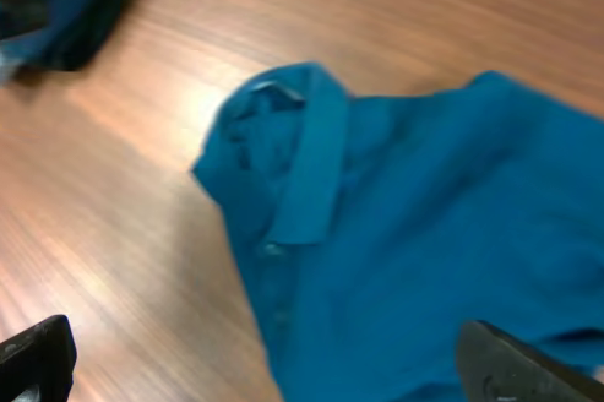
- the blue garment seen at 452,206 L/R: right
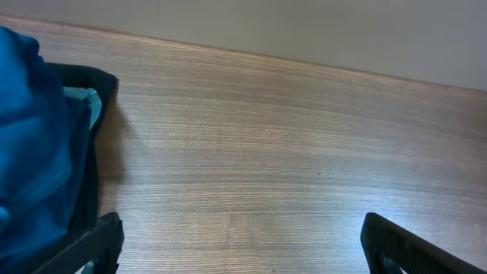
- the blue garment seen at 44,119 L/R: left
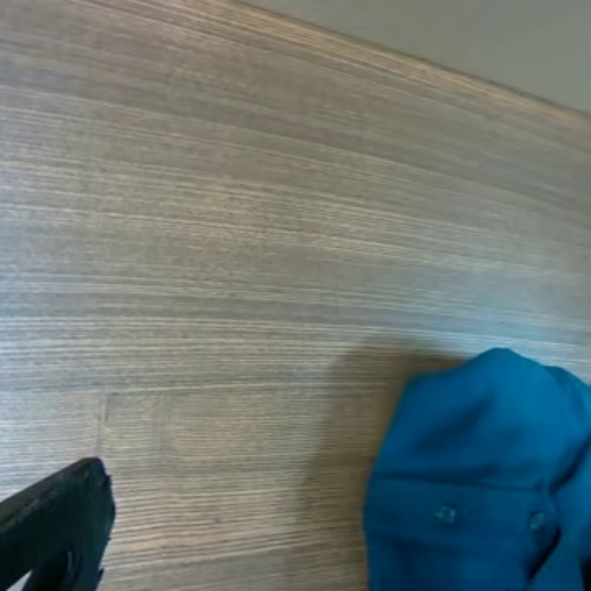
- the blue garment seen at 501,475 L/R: right
